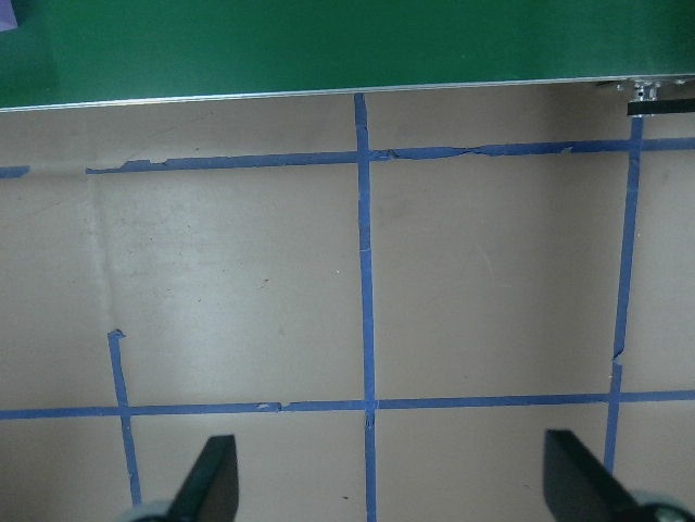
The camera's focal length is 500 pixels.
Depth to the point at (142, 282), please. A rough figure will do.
Looking through the camera, the point at (142, 282) is about 48 cm away.
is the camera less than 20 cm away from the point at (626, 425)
no
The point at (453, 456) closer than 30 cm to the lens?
no
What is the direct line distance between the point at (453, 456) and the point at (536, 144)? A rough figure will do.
The straight-line distance between the point at (453, 456) and the point at (536, 144) is 32 cm.
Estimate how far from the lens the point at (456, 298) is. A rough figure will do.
The distance from the camera to the point at (456, 298) comes out to 48 cm.
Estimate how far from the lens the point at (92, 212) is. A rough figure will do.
The distance from the camera to the point at (92, 212) is 47 cm.
